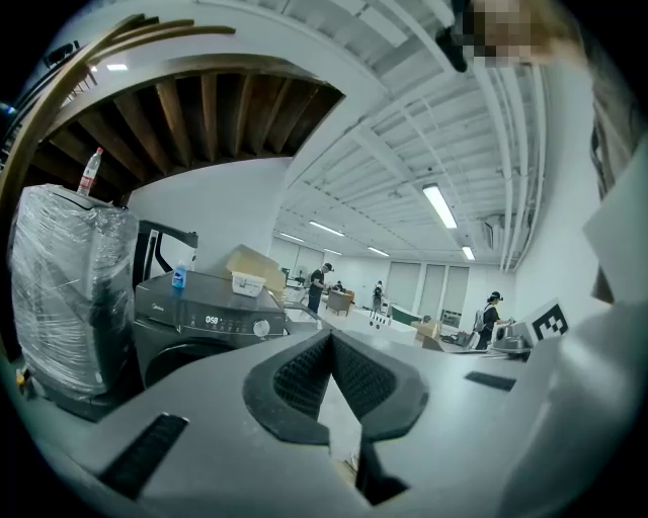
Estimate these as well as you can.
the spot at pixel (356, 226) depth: 14 feet.
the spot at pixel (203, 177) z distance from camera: 4 feet.
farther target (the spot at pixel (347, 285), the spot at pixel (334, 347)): The spot at pixel (347, 285).
